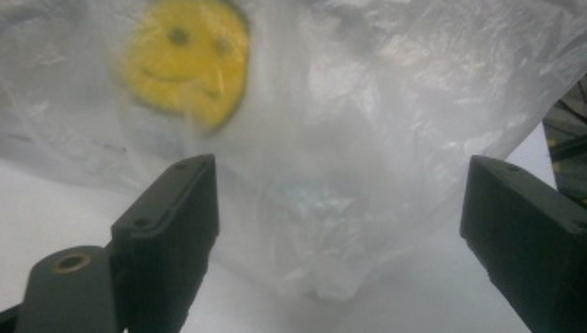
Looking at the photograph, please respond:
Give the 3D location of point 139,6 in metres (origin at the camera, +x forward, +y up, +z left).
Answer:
(0.225, 0.094, 0.090)

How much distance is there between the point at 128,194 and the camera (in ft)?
0.89

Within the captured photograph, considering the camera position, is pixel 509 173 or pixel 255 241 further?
pixel 255 241

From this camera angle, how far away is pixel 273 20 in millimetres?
187

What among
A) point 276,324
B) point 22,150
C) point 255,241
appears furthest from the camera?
point 22,150

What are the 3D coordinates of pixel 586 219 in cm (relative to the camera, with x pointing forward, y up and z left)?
(6.7, -0.9, -5.2)

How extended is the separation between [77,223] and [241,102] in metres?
0.14

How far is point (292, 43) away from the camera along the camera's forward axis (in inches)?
7.11

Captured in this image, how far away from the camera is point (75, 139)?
0.960ft

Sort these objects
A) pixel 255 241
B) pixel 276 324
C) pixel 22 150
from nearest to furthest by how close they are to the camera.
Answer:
pixel 276 324 → pixel 255 241 → pixel 22 150

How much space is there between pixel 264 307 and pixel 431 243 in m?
0.11

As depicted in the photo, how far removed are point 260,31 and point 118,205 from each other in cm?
15.5

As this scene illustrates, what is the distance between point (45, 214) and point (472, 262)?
27.4 cm

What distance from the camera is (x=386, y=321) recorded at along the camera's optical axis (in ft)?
0.67

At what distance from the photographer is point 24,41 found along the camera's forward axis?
0.871 ft

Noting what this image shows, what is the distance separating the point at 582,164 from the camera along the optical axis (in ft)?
4.22

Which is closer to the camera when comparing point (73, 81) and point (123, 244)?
point (123, 244)

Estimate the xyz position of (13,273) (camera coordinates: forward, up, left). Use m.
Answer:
(0.228, -0.061, 0.161)

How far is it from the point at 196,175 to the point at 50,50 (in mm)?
240

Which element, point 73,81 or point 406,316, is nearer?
point 406,316

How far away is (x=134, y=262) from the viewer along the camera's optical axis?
0.224ft

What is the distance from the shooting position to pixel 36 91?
0.905ft

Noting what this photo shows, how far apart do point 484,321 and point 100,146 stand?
0.931 feet
